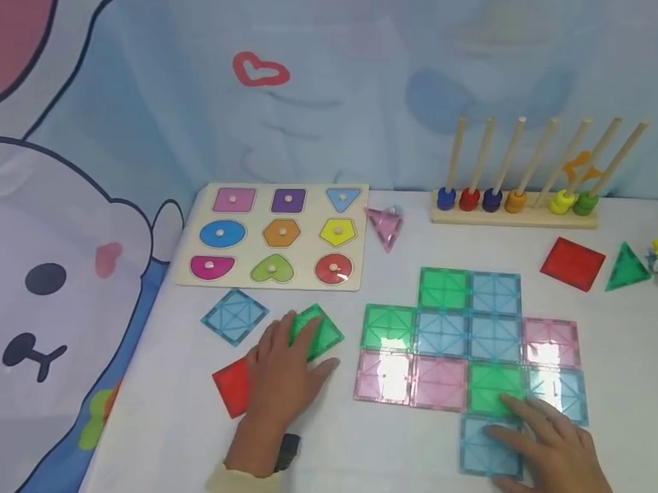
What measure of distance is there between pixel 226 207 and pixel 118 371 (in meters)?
0.323

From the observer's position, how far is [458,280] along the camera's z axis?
0.601m

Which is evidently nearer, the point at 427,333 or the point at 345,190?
the point at 427,333

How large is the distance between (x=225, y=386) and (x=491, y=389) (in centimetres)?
36.5

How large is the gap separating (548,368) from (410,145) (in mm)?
403

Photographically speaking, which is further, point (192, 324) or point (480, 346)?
point (192, 324)

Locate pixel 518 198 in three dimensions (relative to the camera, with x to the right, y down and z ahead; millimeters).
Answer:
(298, -85, 610)

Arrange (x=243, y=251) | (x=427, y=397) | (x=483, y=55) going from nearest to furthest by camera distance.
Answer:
(x=483, y=55) < (x=427, y=397) < (x=243, y=251)

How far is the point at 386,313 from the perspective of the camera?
0.601 m

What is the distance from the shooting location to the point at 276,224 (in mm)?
710

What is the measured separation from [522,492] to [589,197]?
0.458m

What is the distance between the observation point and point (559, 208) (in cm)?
60.6

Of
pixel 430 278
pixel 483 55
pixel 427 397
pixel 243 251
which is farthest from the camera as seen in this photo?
pixel 243 251

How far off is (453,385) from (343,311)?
0.197m

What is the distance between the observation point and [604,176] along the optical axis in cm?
54.4

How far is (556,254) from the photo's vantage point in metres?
0.590

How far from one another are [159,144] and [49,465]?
18.40 inches

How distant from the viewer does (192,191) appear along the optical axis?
758mm

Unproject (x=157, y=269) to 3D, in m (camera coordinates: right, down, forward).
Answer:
(-0.261, 0.040, 0.666)

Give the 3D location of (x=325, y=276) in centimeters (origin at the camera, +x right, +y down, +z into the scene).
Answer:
(-0.4, 5.2, 64.8)

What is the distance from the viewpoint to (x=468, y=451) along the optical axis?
19.00 inches

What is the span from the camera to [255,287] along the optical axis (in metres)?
0.659
